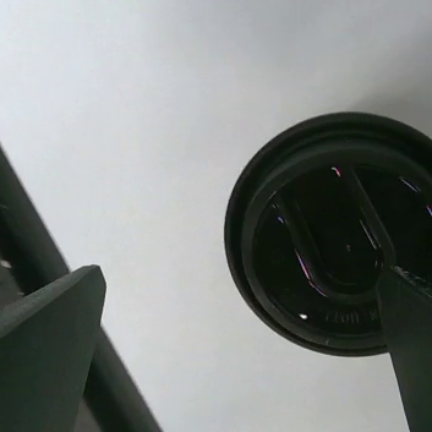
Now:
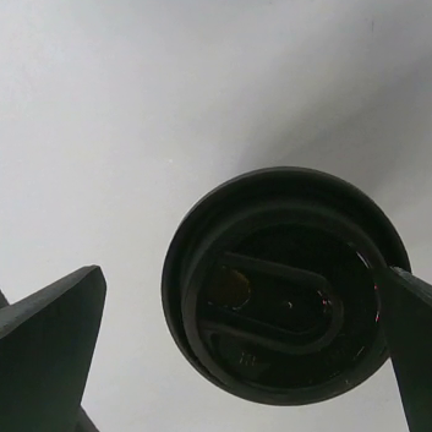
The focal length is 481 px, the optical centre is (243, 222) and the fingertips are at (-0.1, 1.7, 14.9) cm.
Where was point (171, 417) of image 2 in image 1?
[234, 422]
